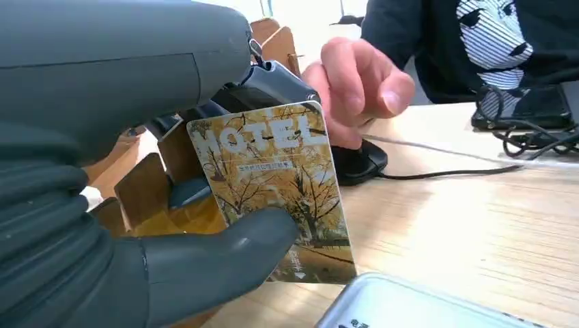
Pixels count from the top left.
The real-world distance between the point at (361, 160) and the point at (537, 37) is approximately 50 cm.
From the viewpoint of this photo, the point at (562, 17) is 49 cm away.
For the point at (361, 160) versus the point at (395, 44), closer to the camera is the point at (361, 160).
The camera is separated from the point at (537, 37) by 50 cm.
